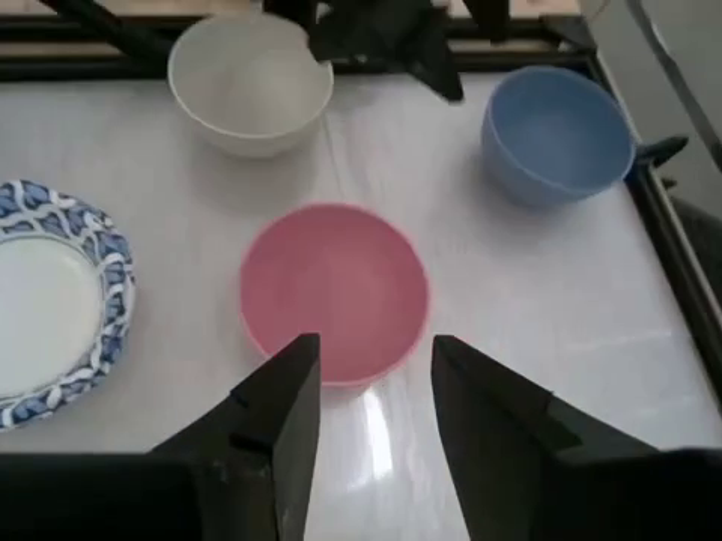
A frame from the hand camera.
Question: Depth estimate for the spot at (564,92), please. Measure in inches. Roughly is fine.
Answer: 21

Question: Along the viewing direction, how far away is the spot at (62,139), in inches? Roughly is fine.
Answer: 18

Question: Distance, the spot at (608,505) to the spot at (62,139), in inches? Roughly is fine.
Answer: 21

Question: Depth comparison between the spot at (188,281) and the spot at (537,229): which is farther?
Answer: spot at (537,229)

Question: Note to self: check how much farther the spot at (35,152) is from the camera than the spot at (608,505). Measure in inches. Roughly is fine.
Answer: 16

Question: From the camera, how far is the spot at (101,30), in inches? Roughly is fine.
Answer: 18

